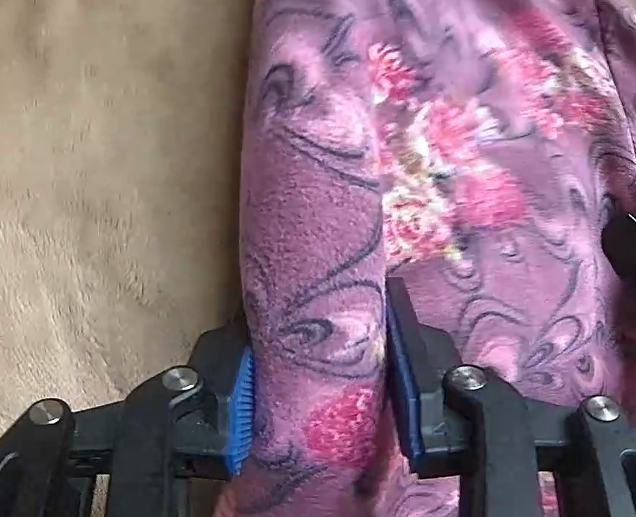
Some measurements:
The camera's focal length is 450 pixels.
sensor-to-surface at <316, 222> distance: 114 millimetres
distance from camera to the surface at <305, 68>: 114 millimetres
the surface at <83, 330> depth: 146 millimetres
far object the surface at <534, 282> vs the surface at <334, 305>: the surface at <534, 282>
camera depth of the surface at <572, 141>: 172 millimetres
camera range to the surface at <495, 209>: 152 millimetres
